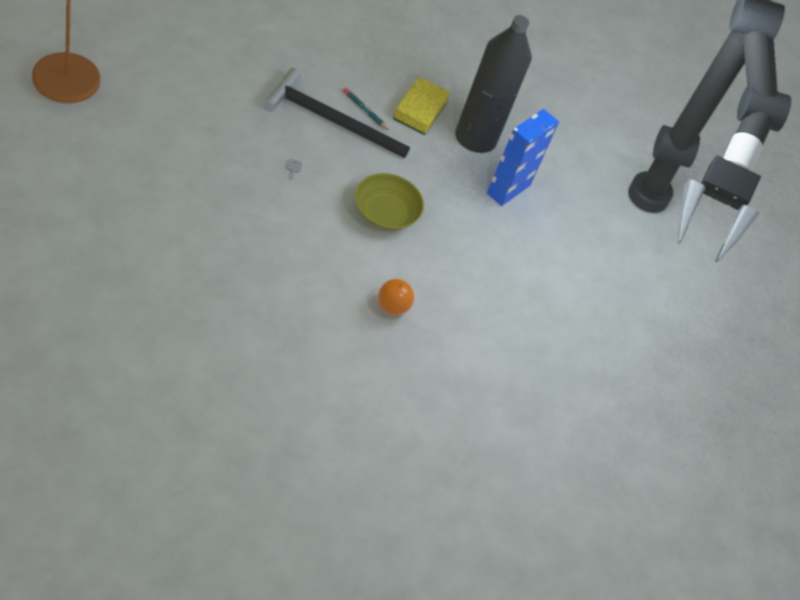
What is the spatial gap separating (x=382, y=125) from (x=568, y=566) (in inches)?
37.53

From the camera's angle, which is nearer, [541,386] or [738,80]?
[541,386]

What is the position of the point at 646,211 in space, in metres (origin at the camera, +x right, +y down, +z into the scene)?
(0.485, -0.174, 2.733)

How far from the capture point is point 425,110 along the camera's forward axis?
2723 millimetres

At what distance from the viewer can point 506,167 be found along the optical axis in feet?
8.51

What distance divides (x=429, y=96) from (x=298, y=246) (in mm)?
465

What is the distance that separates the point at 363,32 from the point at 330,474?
3.421ft

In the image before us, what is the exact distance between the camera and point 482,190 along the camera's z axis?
105.32 inches

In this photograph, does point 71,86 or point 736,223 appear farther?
point 71,86

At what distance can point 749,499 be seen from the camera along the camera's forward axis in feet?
7.83

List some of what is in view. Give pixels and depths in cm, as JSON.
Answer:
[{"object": "box", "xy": [522, 157], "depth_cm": 255.0}, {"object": "sponge", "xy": [421, 105], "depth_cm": 272.9}]

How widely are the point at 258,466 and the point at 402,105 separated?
2.789ft

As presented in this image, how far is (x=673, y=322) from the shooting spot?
258.5 centimetres

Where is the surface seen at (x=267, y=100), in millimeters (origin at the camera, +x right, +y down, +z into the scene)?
(-253, -381, 2654)

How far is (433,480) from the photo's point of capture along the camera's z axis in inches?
89.40

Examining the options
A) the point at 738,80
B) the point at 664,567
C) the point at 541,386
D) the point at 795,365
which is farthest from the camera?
the point at 738,80

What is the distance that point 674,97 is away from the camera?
295.7 centimetres

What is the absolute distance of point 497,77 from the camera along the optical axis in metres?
2.57
